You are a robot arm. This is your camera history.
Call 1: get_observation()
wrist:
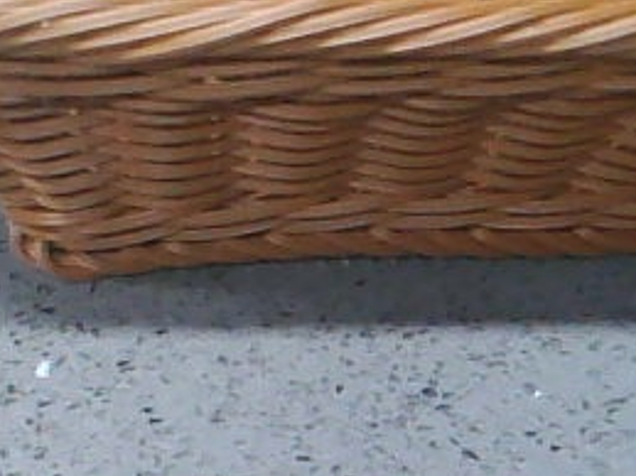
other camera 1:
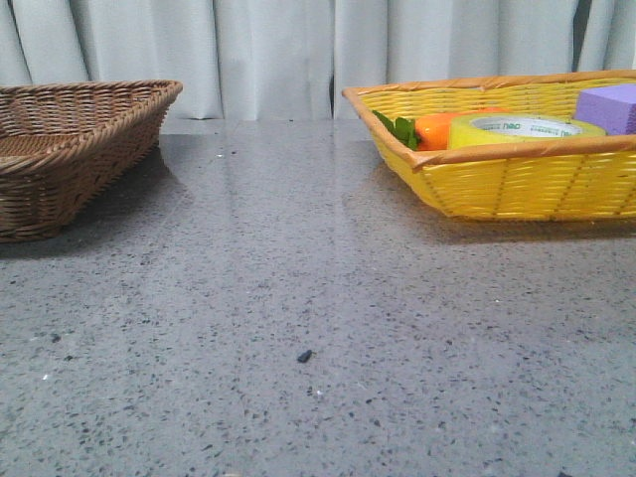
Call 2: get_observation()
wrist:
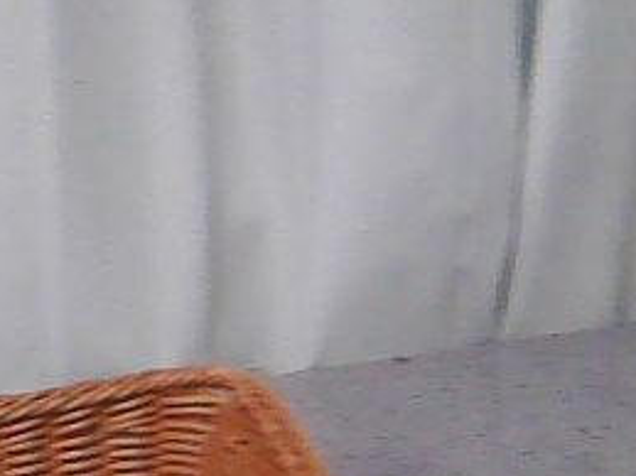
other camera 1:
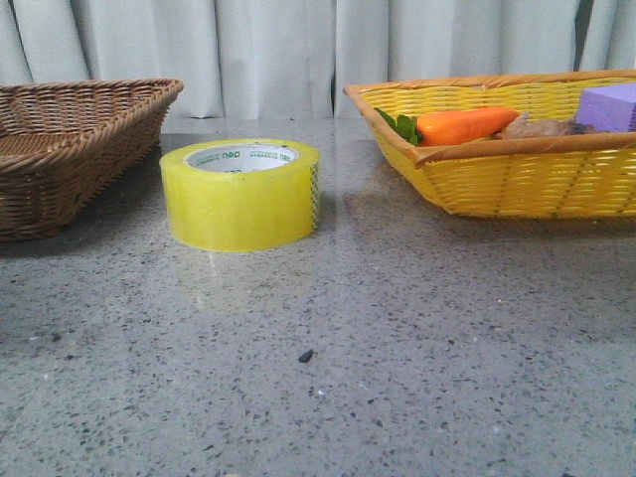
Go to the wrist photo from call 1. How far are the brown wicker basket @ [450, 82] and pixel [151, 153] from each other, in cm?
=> 5.2
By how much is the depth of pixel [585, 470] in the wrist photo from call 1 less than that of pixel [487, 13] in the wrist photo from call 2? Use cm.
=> 41.3
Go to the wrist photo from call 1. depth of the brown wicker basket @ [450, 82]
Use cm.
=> 19.4
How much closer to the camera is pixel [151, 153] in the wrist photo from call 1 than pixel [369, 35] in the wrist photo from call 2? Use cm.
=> 37.7
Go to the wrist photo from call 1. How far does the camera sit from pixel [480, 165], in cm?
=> 21.8
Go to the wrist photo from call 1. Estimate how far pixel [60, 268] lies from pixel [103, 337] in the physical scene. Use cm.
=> 2.0
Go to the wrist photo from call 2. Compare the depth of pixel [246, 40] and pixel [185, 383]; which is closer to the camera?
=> pixel [185, 383]
